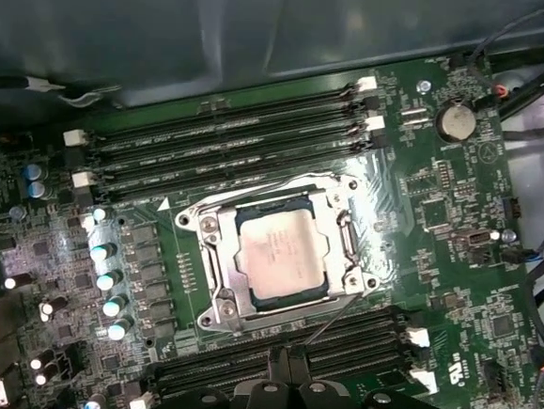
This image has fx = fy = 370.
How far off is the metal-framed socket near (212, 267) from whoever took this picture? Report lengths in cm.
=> 20.0
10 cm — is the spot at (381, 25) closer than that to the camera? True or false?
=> False.
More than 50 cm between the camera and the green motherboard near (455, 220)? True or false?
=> False.
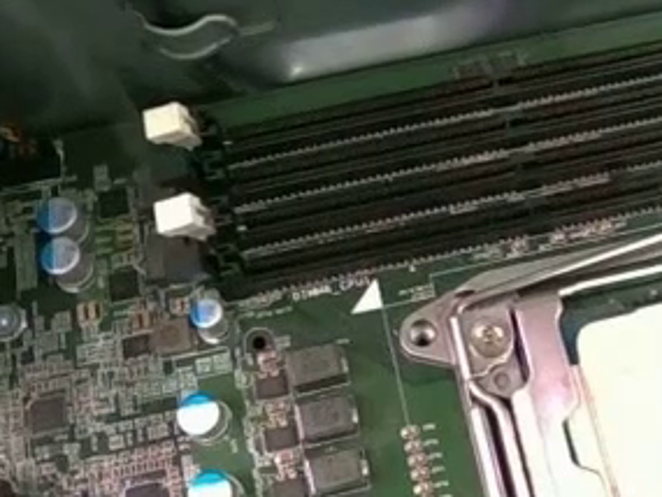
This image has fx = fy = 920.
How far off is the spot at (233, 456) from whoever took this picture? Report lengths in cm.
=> 18.2
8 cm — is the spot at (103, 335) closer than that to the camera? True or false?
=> False.
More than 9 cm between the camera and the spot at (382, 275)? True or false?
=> True.
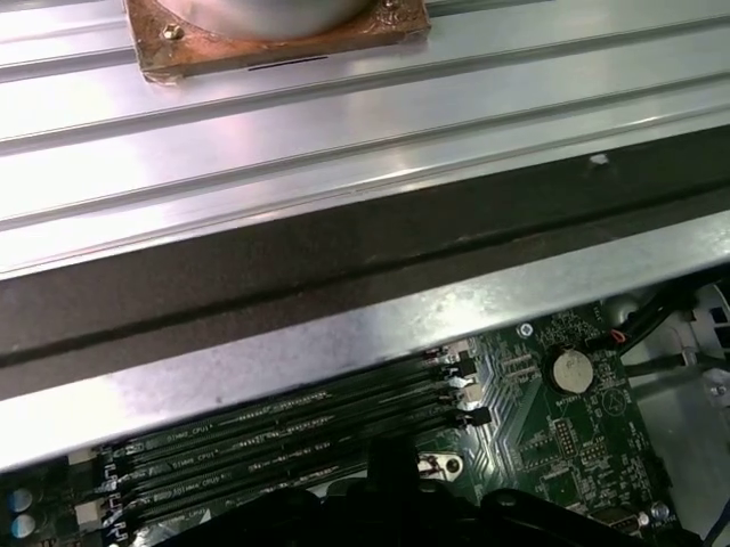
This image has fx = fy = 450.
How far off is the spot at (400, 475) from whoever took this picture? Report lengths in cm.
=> 11.8
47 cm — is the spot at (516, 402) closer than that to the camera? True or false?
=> True.
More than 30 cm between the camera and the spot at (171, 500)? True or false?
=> False.
